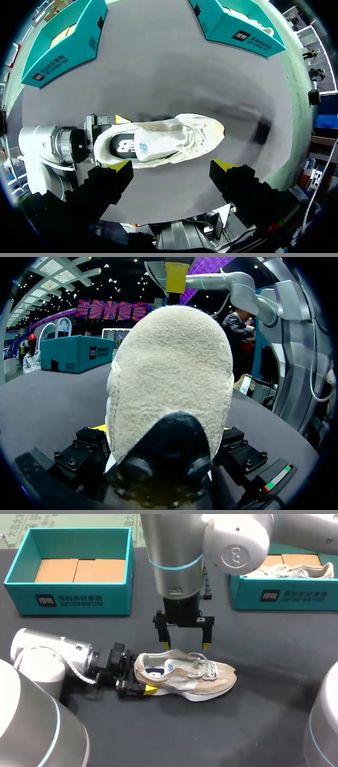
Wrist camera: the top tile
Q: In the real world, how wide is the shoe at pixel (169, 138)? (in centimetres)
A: 8.0 cm
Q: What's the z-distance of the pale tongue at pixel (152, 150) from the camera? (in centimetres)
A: 19.8 cm
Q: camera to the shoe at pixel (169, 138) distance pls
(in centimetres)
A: 20.3 cm
